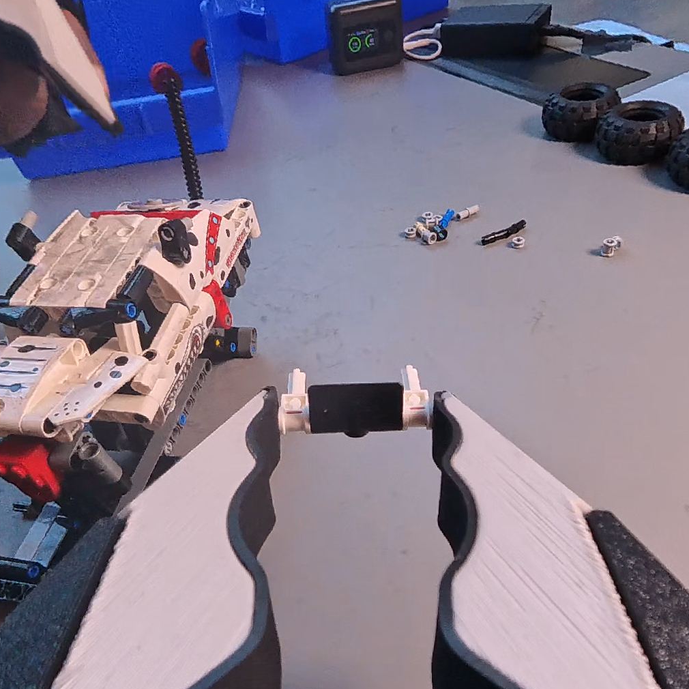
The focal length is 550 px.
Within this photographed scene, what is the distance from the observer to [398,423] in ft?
0.46

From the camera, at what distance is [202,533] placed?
0.280 ft

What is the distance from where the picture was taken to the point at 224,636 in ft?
0.22

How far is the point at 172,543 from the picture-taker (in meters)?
0.08

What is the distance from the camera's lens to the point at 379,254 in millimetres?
367

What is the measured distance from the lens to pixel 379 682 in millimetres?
159

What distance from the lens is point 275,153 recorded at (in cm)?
51.9

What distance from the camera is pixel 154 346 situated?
205 millimetres

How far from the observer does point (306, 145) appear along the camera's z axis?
526 mm
